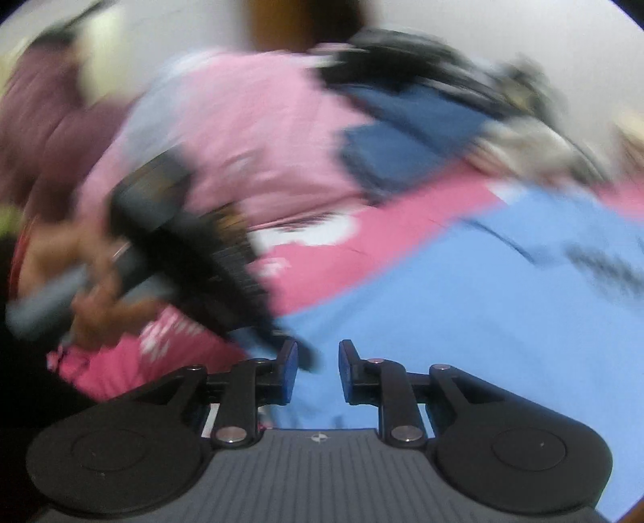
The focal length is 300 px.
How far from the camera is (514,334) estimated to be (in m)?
0.215

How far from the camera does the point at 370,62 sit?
48.9 cm

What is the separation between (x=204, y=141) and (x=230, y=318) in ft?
1.364

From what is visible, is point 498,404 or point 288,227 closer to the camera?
point 498,404

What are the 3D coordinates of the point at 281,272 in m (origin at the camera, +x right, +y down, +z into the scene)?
(-0.046, -0.002, 0.366)

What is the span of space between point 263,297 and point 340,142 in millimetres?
397

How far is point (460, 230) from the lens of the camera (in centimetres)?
36.2

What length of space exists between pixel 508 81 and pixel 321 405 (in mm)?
794

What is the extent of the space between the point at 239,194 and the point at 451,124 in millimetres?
416

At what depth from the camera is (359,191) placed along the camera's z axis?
1.579 ft

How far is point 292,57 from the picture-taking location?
58.5 cm

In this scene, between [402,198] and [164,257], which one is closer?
[164,257]

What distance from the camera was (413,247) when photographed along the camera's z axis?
353 mm

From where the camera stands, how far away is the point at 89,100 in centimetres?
50.7

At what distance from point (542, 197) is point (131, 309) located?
569 mm

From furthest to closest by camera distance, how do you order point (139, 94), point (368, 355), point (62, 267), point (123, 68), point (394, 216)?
point (123, 68)
point (139, 94)
point (394, 216)
point (368, 355)
point (62, 267)

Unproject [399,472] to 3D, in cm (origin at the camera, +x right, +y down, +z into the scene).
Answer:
(1.5, 3.6, 4.5)

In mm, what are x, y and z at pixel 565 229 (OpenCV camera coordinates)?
(352, -65, 316)

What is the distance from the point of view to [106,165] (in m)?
0.461

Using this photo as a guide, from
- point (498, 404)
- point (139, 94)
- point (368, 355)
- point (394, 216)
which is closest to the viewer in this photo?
point (498, 404)

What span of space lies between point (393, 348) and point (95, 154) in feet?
2.117

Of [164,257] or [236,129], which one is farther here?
[236,129]

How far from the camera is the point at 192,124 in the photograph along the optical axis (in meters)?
0.475
